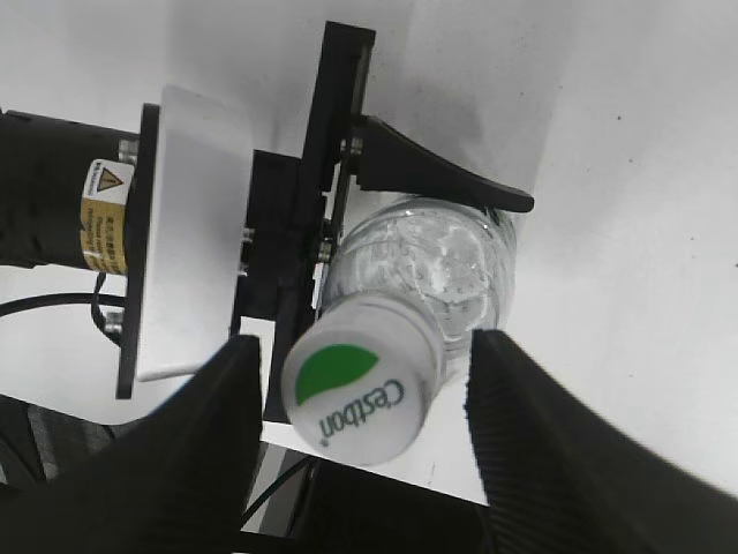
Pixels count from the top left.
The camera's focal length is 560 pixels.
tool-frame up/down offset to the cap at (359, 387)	down by 0.4 cm
